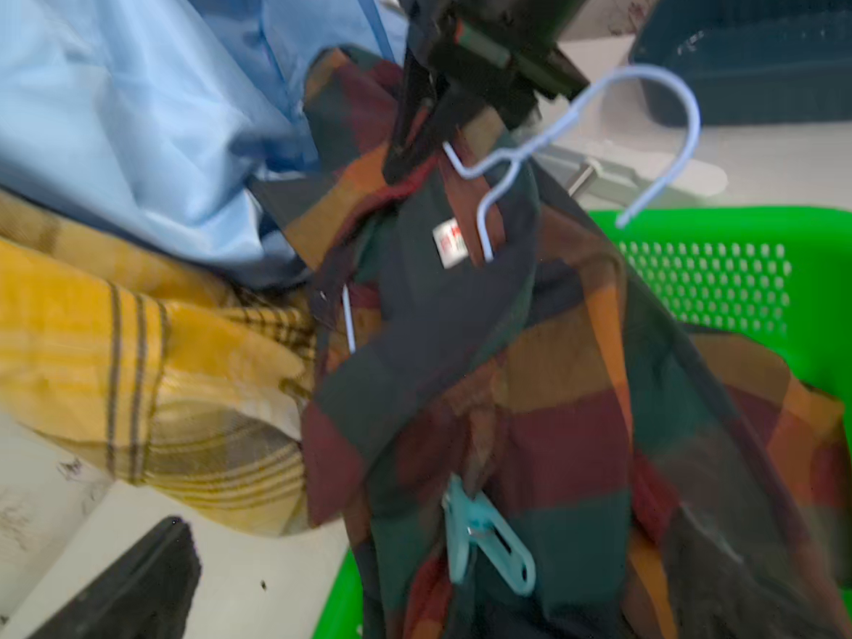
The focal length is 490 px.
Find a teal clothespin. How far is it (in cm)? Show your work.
Location: (474, 524)
Opposite edges: (446, 539), (514, 532)
Apparent size = √((514 - 446)² + (539 - 532)²) = 68 px
Real size ≈ 3.0 cm
Depth = focal length × real size / apparent size = 490 × 3.0 / 68 = 21.6 cm
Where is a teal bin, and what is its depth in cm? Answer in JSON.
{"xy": [838, 30], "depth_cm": 45.4}
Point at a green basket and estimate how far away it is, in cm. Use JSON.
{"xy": [824, 282], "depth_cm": 27.2}
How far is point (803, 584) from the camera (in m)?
0.170
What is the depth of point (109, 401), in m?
0.168
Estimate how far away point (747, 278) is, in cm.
30.3
